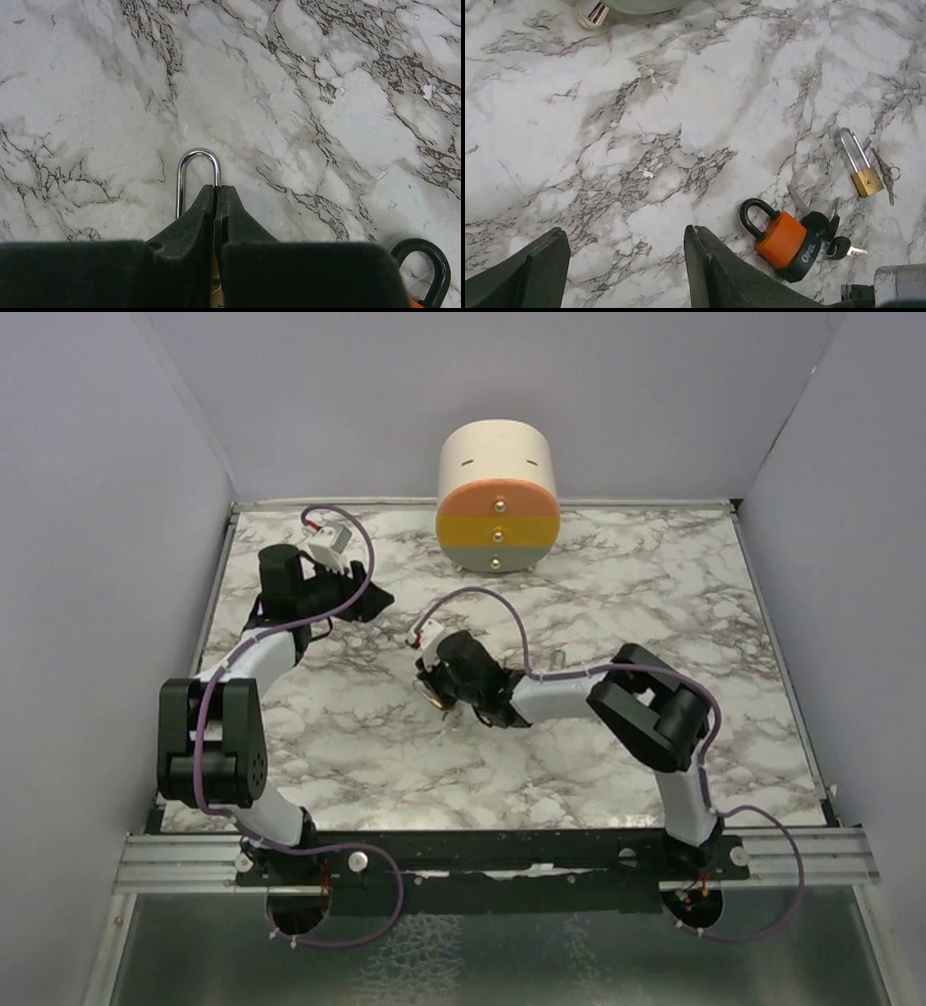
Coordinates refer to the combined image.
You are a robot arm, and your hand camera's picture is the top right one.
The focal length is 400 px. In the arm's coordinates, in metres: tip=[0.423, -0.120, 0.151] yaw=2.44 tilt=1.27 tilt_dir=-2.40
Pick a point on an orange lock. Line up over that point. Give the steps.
Orange lock: pixel (784, 244)
Going straight down, the gripper lands at: (557, 282)
Gap right in the image ≈ 0.174 m
Gap up in the image ≈ 0.036 m
Image right, in the arm's axes = (cos(yaw), sin(yaw)) = (cos(2.44), sin(2.44)) = (-0.764, 0.645)
Image up, in the arm's axes = (-sin(yaw), cos(yaw)) = (-0.645, -0.764)
Move = gap right × image right + gap up × image up = 0.174 × (-0.764, 0.645) + 0.036 × (-0.645, -0.764) = (-0.156, 0.085) m
New position = tip + move = (0.423, -0.120) + (-0.156, 0.085) = (0.267, -0.035) m
Length of the move = √((-0.156)² + 0.085²) = 0.178 m
Already lined up (within 0.02 m)? 0.178 ≥ 0.02, so no
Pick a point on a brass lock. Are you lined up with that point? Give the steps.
Brass lock: pixel (867, 177)
Going straight down, the gripper lands at: (557, 282)
Gap right in the image ≈ 0.297 m
Gap up in the image ≈ 0.115 m
Image right, in the arm's axes = (cos(yaw), sin(yaw)) = (cos(2.44), sin(2.44)) = (-0.764, 0.645)
Image up, in the arm's axes = (-sin(yaw), cos(yaw)) = (-0.645, -0.764)
Move = gap right × image right + gap up × image up = 0.297 × (-0.764, 0.645) + 0.115 × (-0.645, -0.764) = (-0.301, 0.104) m
New position = tip + move = (0.423, -0.120) + (-0.301, 0.104) = (0.122, -0.016) m
Length of the move = √((-0.301)² + 0.104²) = 0.318 m
Lined up (within 0.02 m)? 0.318 ≥ 0.02, so no
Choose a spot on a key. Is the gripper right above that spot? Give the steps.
Key: pixel (824, 233)
Going straight down, the gripper lands at: (557, 282)
Gap right in the image ≈ 0.227 m
Gap up in the image ≈ 0.050 m
Image right, in the arm's axes = (cos(yaw), sin(yaw)) = (cos(2.44), sin(2.44)) = (-0.764, 0.645)
Image up, in the arm's axes = (-sin(yaw), cos(yaw)) = (-0.645, -0.764)
Move = gap right × image right + gap up × image up = 0.227 × (-0.764, 0.645) + 0.050 × (-0.645, -0.764) = (-0.206, 0.108) m
New position = tip + move = (0.423, -0.120) + (-0.206, 0.108) = (0.217, -0.012) m
Length of the move = √((-0.206)² + 0.108²) = 0.233 m
Lined up (within 0.02 m)? 0.233 ≥ 0.02, so no
